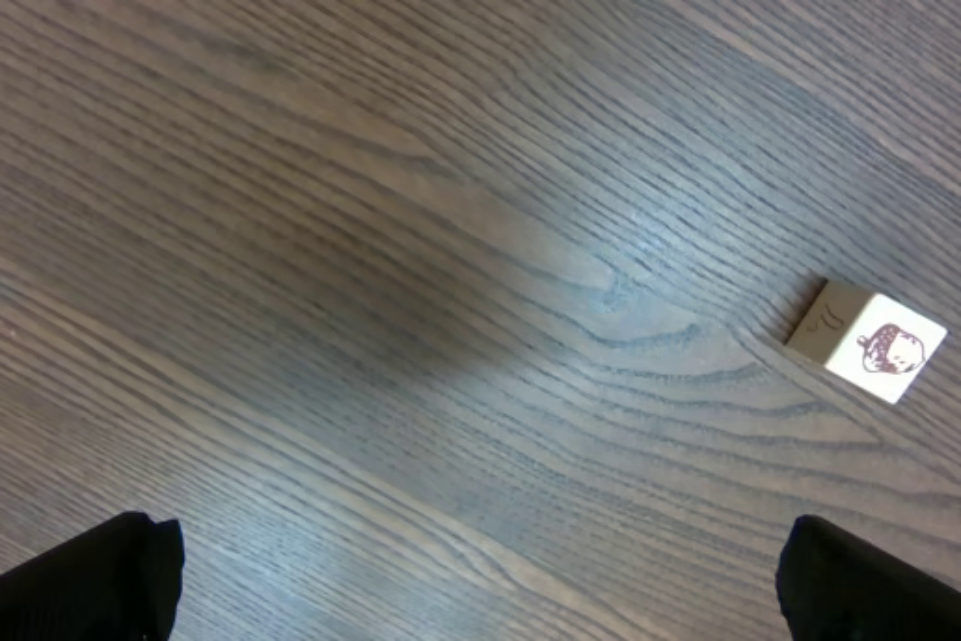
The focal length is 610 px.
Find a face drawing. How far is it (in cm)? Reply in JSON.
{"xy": [894, 353], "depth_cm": 20.6}
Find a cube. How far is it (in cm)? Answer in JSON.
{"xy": [861, 334], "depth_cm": 20.6}
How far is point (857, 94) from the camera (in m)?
0.22
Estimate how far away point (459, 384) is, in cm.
24.3
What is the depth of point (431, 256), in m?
0.23
